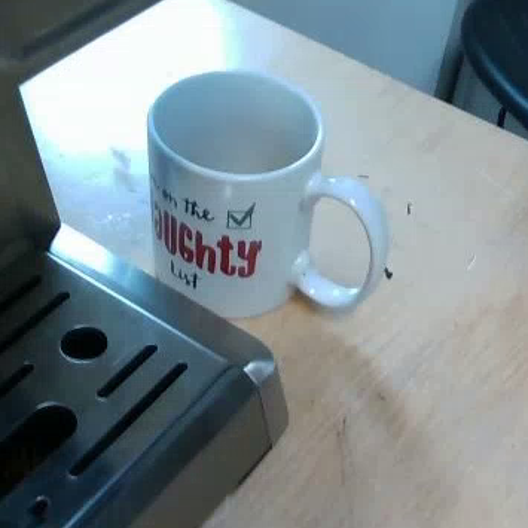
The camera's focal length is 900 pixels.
1. Judging by the image, how wide do you think the white mug at (235,137) is?
9.8 cm
2. How far is the white mug at (235,137) from where the picture was taken?
45.5 cm
3. Tell me how far it is between the drip tray at (78,400) and the espresso machine at (40,418).
1.5 cm
